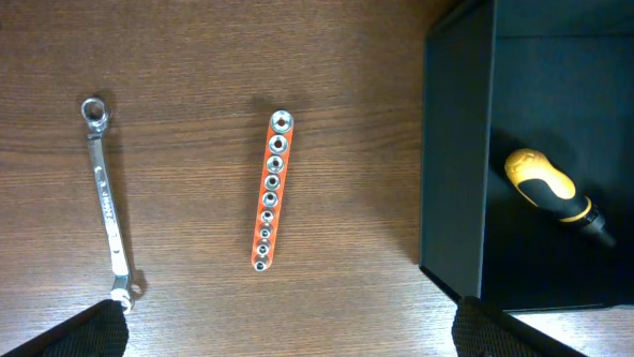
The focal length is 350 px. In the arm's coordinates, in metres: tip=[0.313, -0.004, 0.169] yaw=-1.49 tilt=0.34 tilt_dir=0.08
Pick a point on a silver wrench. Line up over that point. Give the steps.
Silver wrench: pixel (94, 108)
Where the gripper would land: (291, 210)
Offset right in the picture ≈ -0.148 m
Offset up in the picture ≈ 0.076 m
Picture right, in the arm's axes = (cos(yaw), sin(yaw)) = (cos(-1.49), sin(-1.49)) = (0.081, -0.997)
Picture up, in the arm's axes = (-sin(yaw), cos(yaw)) = (0.997, 0.081)
Move = offset right × picture right + offset up × picture up = -0.148 × (0.081, -0.997) + 0.076 × (0.997, 0.081) = (0.064, 0.154) m
Target = tip + move = (0.313, -0.004) + (0.064, 0.154) = (0.377, 0.150) m
Length of the move = √(0.064² + 0.154²) = 0.167 m
Lined up before moving (within 0.02 m)? 0.167 ≥ 0.02, so no
